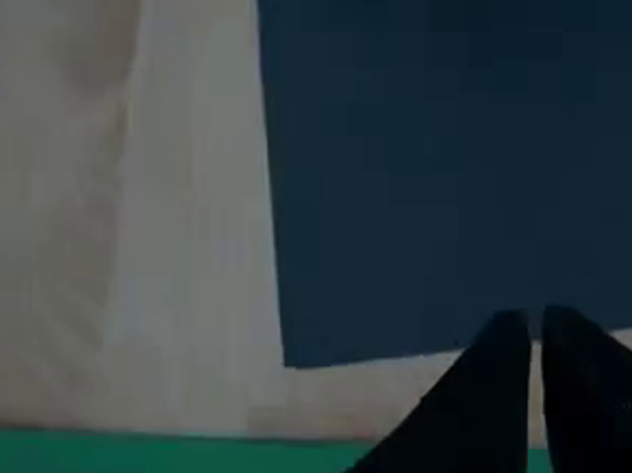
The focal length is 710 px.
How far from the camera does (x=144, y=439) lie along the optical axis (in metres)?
0.202

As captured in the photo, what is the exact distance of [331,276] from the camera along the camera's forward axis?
19.4 centimetres

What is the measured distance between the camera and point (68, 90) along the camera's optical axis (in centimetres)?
22.4

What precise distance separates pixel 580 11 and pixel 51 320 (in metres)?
0.170

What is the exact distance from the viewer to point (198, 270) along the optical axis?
20.5 cm

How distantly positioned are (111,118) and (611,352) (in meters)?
0.173

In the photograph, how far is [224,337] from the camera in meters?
0.200

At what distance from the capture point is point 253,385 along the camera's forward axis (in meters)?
0.196

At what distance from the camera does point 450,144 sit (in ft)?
0.619

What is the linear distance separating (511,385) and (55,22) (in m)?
0.199

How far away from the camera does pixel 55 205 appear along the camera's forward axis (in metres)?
0.219

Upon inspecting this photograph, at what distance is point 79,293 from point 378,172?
90 millimetres

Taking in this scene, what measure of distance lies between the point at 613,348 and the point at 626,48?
12.6 cm

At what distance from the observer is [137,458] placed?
0.201m

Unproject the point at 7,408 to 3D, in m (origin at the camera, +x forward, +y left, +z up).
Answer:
(0.214, 0.082, -0.047)

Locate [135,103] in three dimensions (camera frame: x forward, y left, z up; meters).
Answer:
(0.217, 0.051, 0.039)

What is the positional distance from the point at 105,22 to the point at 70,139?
3.7 centimetres

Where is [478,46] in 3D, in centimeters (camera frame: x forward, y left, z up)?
(18.8, -4.5, 5.2)
